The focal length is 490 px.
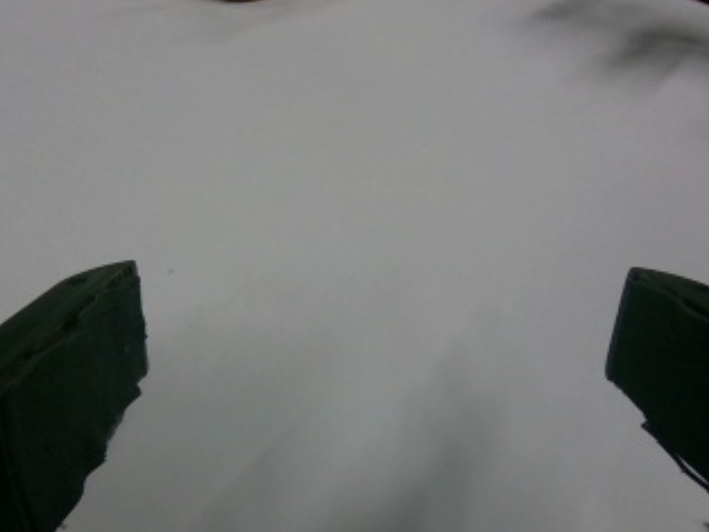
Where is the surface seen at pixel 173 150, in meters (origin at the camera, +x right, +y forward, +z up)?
(-0.079, 0.209, 0.050)

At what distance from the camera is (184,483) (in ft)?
0.40

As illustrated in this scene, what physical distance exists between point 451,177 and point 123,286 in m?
0.18

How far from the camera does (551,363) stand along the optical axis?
0.17 meters

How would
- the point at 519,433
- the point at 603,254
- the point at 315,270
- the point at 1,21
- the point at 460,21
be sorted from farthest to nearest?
the point at 460,21 → the point at 1,21 → the point at 603,254 → the point at 315,270 → the point at 519,433

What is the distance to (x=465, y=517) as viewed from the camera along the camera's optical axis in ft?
0.43

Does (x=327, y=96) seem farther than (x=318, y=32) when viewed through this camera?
No

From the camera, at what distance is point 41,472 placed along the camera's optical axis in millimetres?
60

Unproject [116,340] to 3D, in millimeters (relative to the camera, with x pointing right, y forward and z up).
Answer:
(-39, 79, -12)

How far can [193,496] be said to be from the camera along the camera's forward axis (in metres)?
0.12

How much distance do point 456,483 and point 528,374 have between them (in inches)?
1.88

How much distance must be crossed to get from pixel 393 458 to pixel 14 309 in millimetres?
121

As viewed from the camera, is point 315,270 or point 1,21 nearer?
point 315,270

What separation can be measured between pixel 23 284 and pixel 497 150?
21.6 cm

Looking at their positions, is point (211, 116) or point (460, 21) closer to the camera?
point (211, 116)

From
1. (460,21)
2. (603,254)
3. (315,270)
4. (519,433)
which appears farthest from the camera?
(460,21)

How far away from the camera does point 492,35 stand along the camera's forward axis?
1.180 ft

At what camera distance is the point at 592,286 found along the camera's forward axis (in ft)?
0.65

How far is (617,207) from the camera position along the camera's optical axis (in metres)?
0.24

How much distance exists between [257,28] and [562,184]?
20.3 centimetres

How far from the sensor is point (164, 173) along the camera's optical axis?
0.20 metres

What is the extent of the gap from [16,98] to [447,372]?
220 mm

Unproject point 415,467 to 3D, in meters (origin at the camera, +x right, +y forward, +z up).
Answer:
(0.017, 0.136, -0.056)
